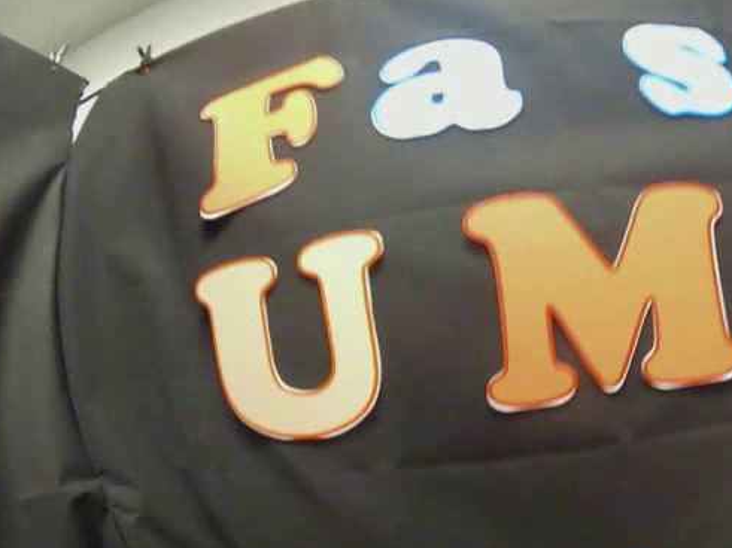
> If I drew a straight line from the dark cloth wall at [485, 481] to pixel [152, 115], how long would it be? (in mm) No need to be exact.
About 1015 mm.
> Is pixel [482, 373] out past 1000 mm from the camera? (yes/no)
No.
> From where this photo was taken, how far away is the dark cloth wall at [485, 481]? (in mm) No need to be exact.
About 526 mm.
